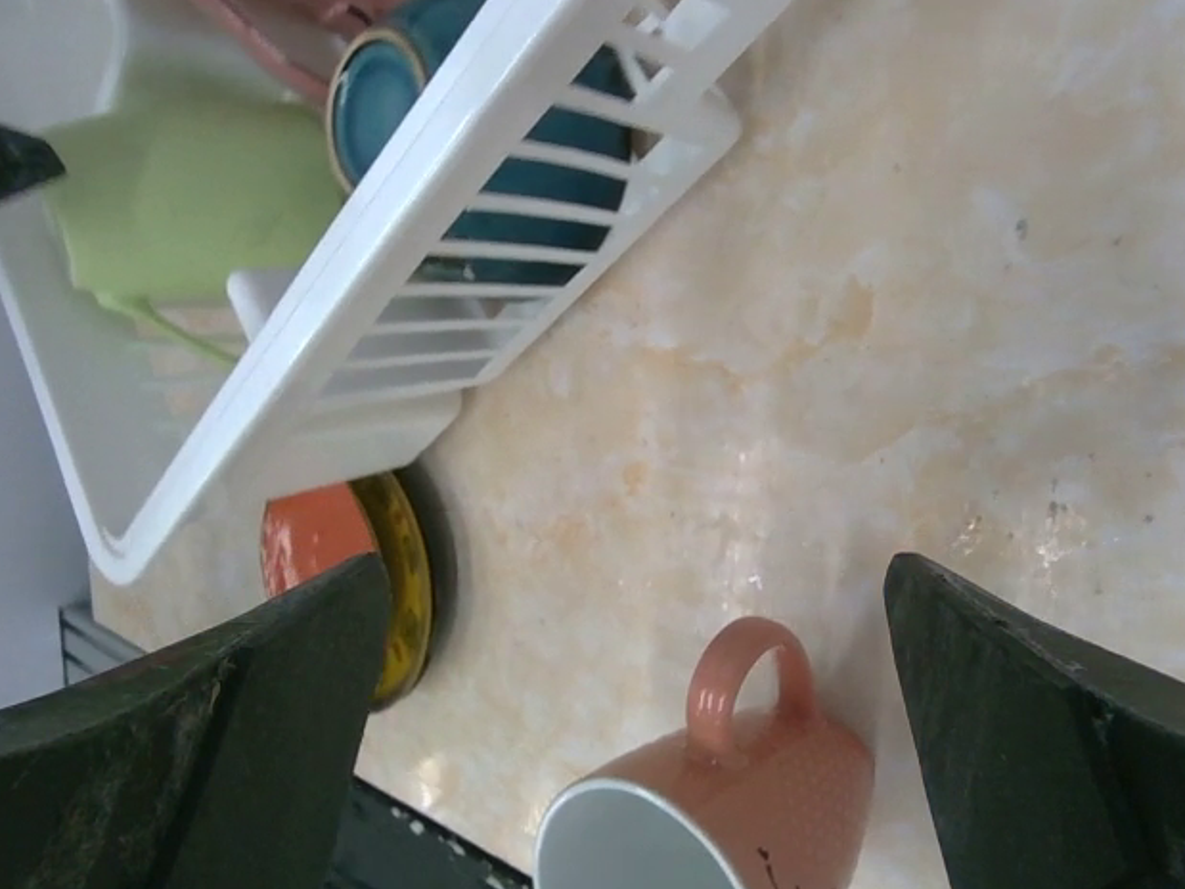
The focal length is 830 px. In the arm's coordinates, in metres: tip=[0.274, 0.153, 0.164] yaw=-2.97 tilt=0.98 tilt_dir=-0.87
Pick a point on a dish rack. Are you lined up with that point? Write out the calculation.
Dish rack: pixel (58, 48)
Going straight down, the gripper lands at: (918, 493)
Error right in the image ~ -0.368 m
Error up in the image ~ 0.189 m
Image right, in the arm's axes = (cos(yaw), sin(yaw)) = (cos(-2.97), sin(-2.97)) = (-0.985, -0.171)
Image up, in the arm's axes = (-sin(yaw), cos(yaw)) = (0.171, -0.985)
Move = error right * image right + error up * image up = -0.368 * (-0.985, -0.171) + 0.189 * (0.171, -0.985) = (0.395, -0.123) m
Goal = tip + move = (0.274, 0.153) + (0.395, -0.123) = (0.669, 0.030) m
Length of the move = sqrt(0.395**2 + (-0.123)**2) = 0.414 m
Lined up (within 0.02 m)? 0.414 >= 0.02, so no
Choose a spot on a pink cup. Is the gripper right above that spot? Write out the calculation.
Pink cup: pixel (716, 822)
Going straight down, the gripper lands at: (918, 493)
Error right in the image ~ -0.019 m
Error up in the image ~ -0.079 m
Image right, in the arm's axes = (cos(yaw), sin(yaw)) = (cos(-2.97), sin(-2.97)) = (-0.985, -0.171)
Image up, in the arm's axes = (-sin(yaw), cos(yaw)) = (0.171, -0.985)
Move = error right * image right + error up * image up = -0.019 * (-0.985, -0.171) + (-0.079) * (0.171, -0.985) = (0.005, 0.081) m
Goal = tip + move = (0.274, 0.153) + (0.005, 0.081) = (0.279, 0.234) m
Length of the move = sqrt(0.005**2 + 0.081**2) = 0.081 m
Lined up (within 0.02 m)? 0.081 >= 0.02, so no
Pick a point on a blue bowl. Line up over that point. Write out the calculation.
Blue bowl: pixel (397, 56)
Going straight down, the gripper lands at: (918, 493)
Error right in the image ~ -0.152 m
Error up in the image ~ 0.144 m
Image right, in the arm's axes = (cos(yaw), sin(yaw)) = (cos(-2.97), sin(-2.97)) = (-0.985, -0.171)
Image up, in the arm's axes = (-sin(yaw), cos(yaw)) = (0.171, -0.985)
Move = error right * image right + error up * image up = -0.152 * (-0.985, -0.171) + 0.144 * (0.171, -0.985) = (0.174, -0.116) m
Goal = tip + move = (0.274, 0.153) + (0.174, -0.116) = (0.448, 0.037) m
Length of the move = sqrt(0.174**2 + (-0.116)**2) = 0.209 m
Lined up already (within 0.02 m)? 0.209 >= 0.02, so no
